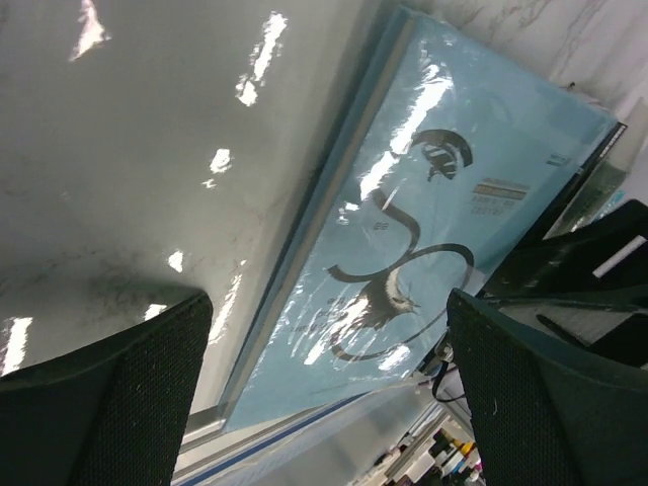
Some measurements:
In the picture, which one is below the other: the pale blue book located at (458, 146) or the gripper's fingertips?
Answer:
the gripper's fingertips
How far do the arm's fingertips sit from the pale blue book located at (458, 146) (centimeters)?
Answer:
8 cm
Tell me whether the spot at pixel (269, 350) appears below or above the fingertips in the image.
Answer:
below
